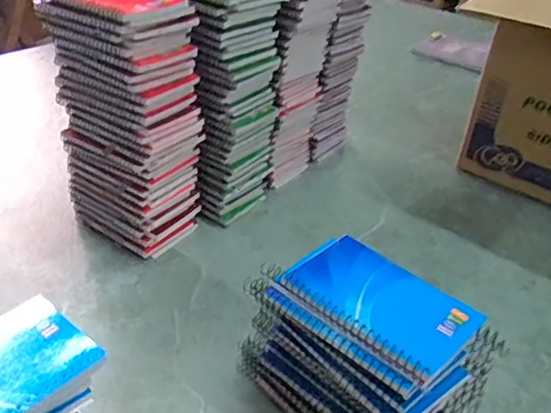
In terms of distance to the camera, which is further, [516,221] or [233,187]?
[516,221]

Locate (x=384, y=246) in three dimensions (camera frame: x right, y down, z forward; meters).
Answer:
(0.132, 0.048, 0.685)

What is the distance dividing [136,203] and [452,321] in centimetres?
37.2

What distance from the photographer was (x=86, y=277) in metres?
0.63

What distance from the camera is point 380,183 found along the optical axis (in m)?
0.81

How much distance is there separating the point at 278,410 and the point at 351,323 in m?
0.15

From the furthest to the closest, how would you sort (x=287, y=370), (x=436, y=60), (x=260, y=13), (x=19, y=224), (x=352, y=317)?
1. (x=436, y=60)
2. (x=19, y=224)
3. (x=260, y=13)
4. (x=287, y=370)
5. (x=352, y=317)

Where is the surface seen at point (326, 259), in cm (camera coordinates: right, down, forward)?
(4.1, 4.3, 45.3)

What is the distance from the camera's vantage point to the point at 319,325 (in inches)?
16.49

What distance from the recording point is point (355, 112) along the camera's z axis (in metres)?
0.97

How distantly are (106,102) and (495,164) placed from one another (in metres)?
0.56

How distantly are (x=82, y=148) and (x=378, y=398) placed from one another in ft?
1.42

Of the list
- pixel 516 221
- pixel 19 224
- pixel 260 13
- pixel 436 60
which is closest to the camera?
pixel 260 13

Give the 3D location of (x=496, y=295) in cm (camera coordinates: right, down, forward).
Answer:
(25.4, 10.2, 65.5)

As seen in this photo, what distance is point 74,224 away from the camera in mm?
693

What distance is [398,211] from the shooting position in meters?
0.76

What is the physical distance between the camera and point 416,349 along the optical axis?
385 mm

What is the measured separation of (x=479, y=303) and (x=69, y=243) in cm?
48.7

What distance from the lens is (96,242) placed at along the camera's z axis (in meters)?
0.68

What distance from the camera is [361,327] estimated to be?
0.40 m

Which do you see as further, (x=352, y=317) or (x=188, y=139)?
(x=188, y=139)

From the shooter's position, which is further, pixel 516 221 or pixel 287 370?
pixel 516 221

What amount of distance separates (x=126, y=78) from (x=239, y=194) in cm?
24.0
